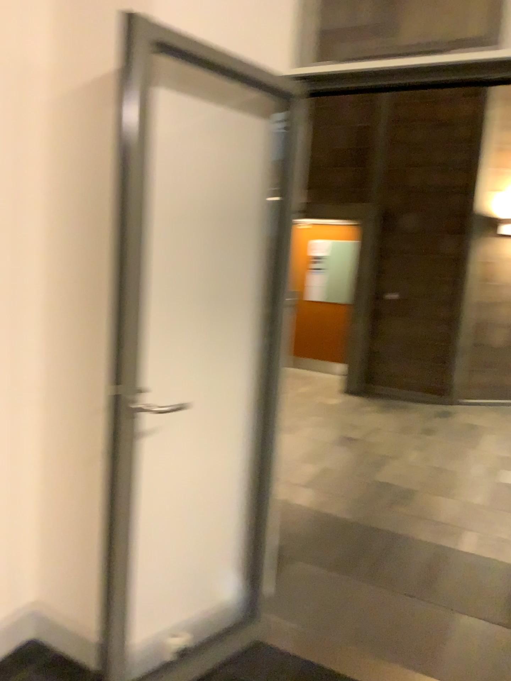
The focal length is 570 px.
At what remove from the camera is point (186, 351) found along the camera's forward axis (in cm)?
199

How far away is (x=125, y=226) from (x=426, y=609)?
2.09 m

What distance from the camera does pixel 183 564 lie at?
212 cm

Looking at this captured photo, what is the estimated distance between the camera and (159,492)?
6.53 feet

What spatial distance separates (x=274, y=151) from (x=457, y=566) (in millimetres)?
2241

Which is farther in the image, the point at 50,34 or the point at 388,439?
the point at 388,439

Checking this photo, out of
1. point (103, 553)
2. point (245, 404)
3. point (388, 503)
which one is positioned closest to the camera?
point (103, 553)

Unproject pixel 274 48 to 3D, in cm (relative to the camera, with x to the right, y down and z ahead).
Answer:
(6, -105, 207)

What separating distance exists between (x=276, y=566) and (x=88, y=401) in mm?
1377

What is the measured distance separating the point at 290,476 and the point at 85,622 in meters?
2.08

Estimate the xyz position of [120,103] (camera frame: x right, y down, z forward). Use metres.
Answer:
(-0.43, -0.73, 1.78)

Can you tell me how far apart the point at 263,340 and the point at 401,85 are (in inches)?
40.4

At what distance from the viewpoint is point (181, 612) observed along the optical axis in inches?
84.3

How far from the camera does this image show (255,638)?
2.20m

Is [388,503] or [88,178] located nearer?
[88,178]

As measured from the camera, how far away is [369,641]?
2275mm

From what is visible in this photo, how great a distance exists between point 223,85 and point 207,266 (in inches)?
24.0

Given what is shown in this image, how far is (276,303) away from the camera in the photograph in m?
2.11

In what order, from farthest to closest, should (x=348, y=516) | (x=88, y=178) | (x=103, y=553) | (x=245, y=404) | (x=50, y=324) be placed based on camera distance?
1. (x=348, y=516)
2. (x=245, y=404)
3. (x=50, y=324)
4. (x=88, y=178)
5. (x=103, y=553)

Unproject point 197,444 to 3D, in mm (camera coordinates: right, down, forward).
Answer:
(-219, 388, 2086)

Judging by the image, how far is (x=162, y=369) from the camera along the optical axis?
193 cm

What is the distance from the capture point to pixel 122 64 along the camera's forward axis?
1758mm

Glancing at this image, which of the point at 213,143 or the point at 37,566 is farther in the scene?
the point at 37,566
